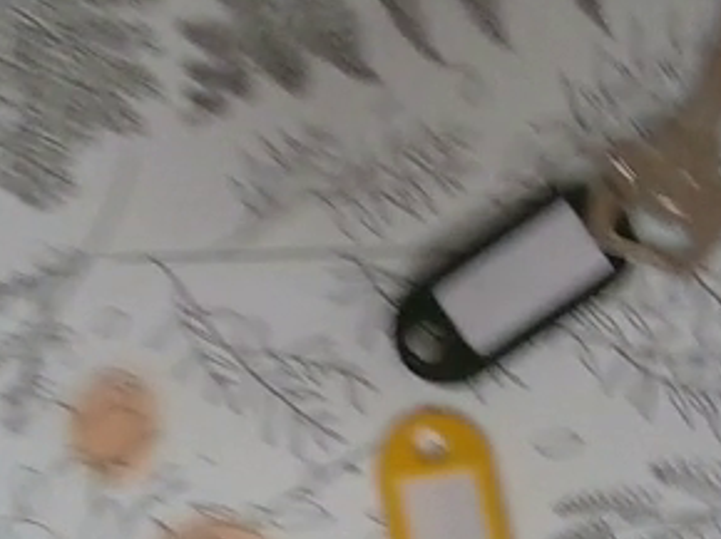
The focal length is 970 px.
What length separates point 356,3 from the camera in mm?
192

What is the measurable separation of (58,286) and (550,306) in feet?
0.330

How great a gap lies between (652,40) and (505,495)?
8.9 centimetres

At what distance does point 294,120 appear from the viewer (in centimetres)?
19.4

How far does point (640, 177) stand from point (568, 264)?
0.021 metres

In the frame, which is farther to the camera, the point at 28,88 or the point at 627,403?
the point at 28,88

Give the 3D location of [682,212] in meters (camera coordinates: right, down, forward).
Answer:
(0.058, -0.011, 0.181)

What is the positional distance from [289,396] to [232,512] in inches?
1.04

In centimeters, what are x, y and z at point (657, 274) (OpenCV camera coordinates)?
(5.4, 0.1, 18.2)

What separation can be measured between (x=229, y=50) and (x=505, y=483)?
101 millimetres

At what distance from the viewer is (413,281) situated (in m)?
0.189

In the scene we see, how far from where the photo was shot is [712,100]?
180mm

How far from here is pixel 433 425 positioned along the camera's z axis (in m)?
0.189

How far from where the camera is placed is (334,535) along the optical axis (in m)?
0.192

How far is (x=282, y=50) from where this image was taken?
0.637 ft

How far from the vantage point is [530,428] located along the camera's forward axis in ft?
0.609

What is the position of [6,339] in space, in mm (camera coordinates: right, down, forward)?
(-76, 15, 204)

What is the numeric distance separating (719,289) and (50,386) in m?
0.133

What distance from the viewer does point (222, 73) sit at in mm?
196

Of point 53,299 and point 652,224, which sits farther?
point 53,299

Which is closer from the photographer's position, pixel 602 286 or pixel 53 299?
pixel 602 286
